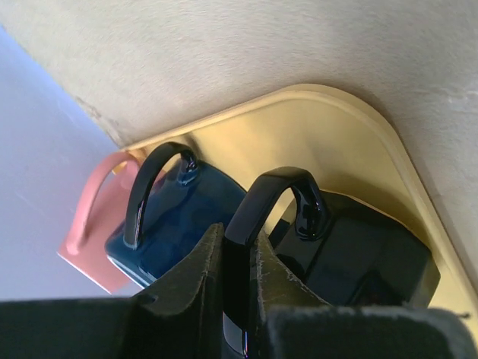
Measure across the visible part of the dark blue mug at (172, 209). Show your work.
Actual size ≈ 8.6 cm
Edges: (126, 273), (207, 164)
Size in pixels = √((207 - 126)² + (273 - 164)²) = 136 px
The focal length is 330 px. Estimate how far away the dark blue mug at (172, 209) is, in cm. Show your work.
Distance from the camera = focal length × actual size / size in pixels = 330 × 8.6 / 136 = 20.9 cm
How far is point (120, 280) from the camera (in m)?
0.266
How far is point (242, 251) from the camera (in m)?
0.117
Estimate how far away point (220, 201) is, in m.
0.219
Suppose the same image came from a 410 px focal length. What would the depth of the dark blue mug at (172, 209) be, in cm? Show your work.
Distance from the camera = focal length × actual size / size in pixels = 410 × 8.6 / 136 = 25.9 cm
